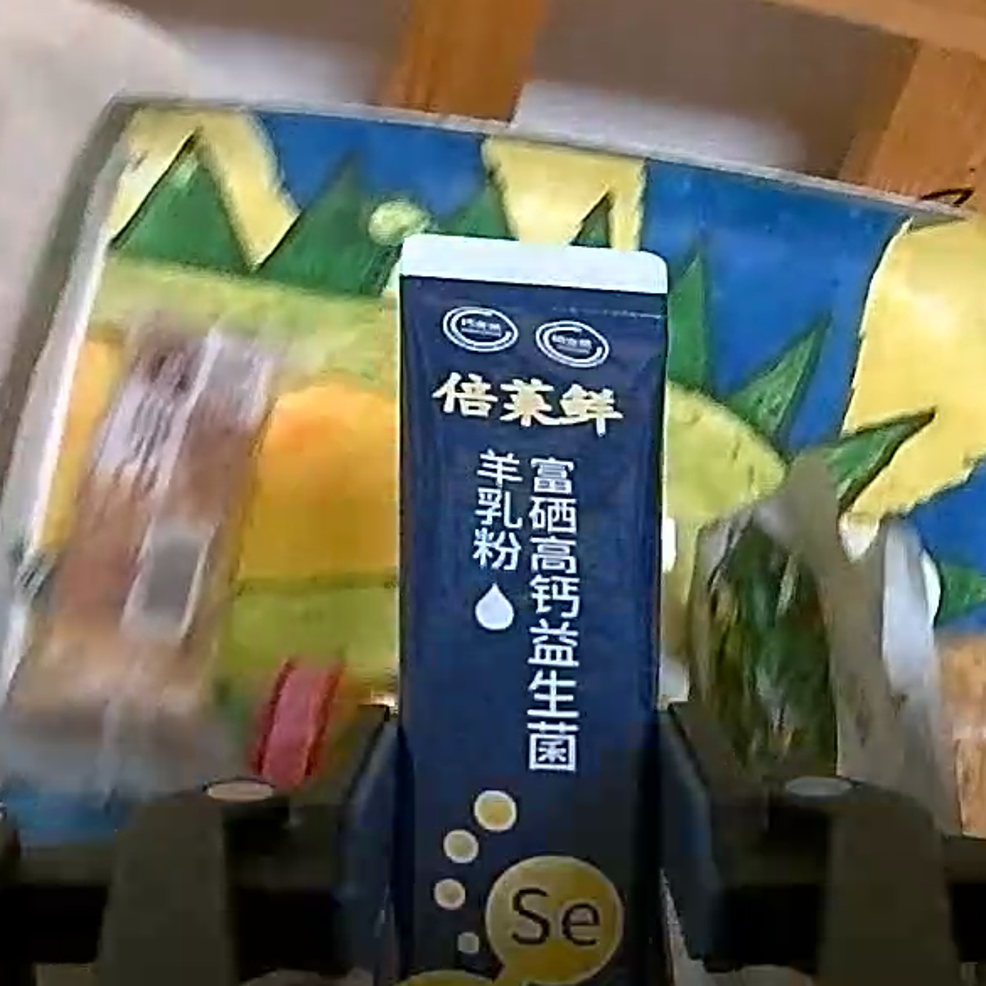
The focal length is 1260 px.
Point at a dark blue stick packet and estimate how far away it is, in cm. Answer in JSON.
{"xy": [533, 356], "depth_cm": 18.5}
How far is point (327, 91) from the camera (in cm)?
43.4
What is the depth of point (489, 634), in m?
0.156
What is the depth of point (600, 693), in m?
0.153
